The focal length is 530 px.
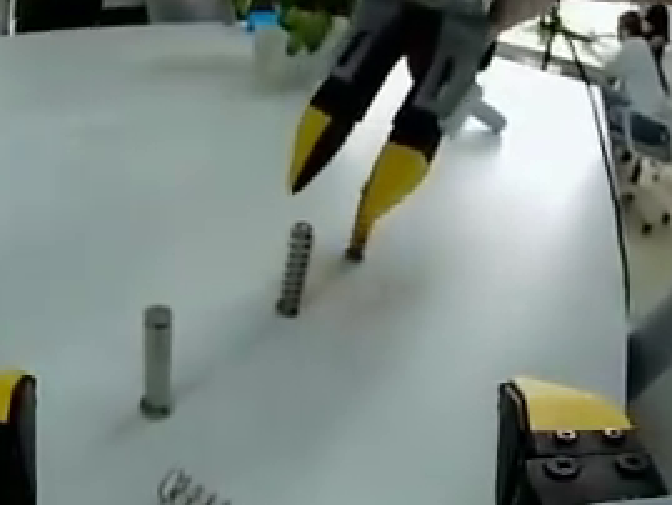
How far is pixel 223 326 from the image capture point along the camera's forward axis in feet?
0.973

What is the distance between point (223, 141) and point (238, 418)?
385 mm

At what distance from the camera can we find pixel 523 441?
93 mm

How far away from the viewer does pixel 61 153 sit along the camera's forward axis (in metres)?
0.458

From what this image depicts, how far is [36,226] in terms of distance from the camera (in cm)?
33.8

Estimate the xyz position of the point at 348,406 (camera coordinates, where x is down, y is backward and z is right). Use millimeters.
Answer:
(78, -261, 7)

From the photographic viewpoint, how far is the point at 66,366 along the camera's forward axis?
239 millimetres

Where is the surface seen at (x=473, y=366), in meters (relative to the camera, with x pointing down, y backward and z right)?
(0.069, -0.303, 0.081)

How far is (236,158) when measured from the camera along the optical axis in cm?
52.6

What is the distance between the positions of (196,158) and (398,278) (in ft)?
0.824

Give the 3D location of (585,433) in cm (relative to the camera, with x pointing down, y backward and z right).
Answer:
(3.7, -9.2, 4.9)

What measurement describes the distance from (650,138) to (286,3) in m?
2.596

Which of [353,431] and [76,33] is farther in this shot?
[76,33]

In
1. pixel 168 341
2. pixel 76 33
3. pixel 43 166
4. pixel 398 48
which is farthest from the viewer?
pixel 76 33

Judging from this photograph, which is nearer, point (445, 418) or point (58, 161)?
point (445, 418)

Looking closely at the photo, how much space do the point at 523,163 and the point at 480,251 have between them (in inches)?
11.87

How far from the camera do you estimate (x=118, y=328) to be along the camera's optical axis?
27.3cm

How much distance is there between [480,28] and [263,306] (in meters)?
0.206

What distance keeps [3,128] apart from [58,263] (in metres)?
0.288

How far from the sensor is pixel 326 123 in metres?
0.288

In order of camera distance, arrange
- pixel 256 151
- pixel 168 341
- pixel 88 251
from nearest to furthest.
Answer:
pixel 168 341, pixel 88 251, pixel 256 151

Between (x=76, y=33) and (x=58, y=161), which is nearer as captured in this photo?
(x=58, y=161)

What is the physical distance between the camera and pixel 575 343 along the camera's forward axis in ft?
1.091
